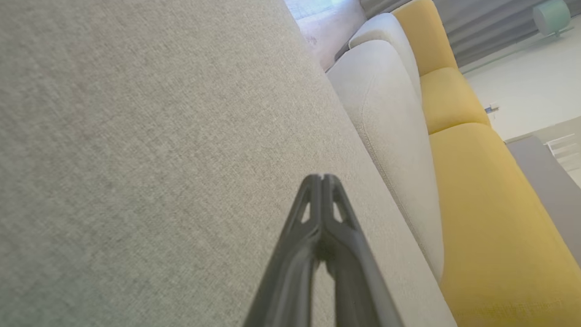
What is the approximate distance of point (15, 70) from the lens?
11.9cm

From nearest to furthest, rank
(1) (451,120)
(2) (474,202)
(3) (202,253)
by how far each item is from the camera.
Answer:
1. (3) (202,253)
2. (2) (474,202)
3. (1) (451,120)

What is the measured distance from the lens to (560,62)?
2.10 metres

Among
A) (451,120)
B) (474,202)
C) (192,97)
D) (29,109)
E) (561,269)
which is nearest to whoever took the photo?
(29,109)

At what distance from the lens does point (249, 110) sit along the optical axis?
0.22 metres

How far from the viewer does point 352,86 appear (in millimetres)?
773

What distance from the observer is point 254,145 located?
0.21m

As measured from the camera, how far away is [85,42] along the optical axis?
0.467 feet

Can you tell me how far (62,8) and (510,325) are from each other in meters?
0.98

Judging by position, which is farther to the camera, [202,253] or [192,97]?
[192,97]

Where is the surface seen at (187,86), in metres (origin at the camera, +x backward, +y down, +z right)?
(-0.181, -0.045, -0.060)

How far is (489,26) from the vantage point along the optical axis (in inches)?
115.10

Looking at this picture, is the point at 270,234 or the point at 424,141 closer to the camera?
the point at 270,234

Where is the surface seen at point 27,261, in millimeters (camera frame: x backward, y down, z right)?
(-106, 33, -89)

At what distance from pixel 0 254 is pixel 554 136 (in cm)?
220.7

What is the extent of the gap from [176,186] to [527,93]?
2607mm

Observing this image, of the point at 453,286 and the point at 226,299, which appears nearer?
the point at 226,299

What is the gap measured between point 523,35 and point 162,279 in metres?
3.96

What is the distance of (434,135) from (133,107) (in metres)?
1.69

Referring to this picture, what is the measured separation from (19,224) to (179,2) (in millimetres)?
159

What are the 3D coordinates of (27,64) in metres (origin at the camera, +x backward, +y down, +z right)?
(-0.122, -0.039, -0.103)

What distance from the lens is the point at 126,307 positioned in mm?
124

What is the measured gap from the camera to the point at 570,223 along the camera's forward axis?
1.05m
